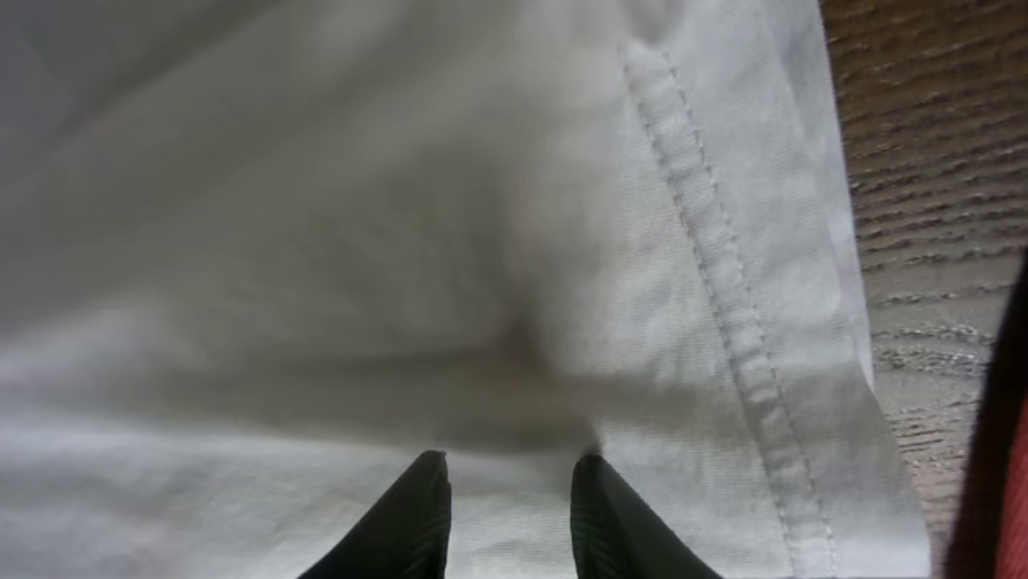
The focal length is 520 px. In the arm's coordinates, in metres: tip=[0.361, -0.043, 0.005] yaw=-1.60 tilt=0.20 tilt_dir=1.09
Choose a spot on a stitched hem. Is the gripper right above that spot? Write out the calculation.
Stitched hem: at (723, 304)
Spot straight below the gripper: (518, 441)
Offset right in the picture ≈ 0.035 m
Offset up in the picture ≈ 0.032 m
Picture right, in the arm's axes = (cos(yaw), sin(yaw)) = (cos(-1.60), sin(-1.60)) = (-0.029, -1.000)
Picture up, in the arm's axes = (-sin(yaw), cos(yaw)) = (1.000, -0.029)
Move = offset right × picture right + offset up × picture up = 0.035 × (-0.029, -1.000) + 0.032 × (1.000, -0.029) = (0.031, -0.036) m
Target = tip + move = (0.361, -0.043) + (0.031, -0.036) = (0.392, -0.079) m
Length of the move = √(0.031² + (-0.036)²) = 0.048 m
Lined up (within 0.02 m)? 0.048 ≥ 0.02, so no
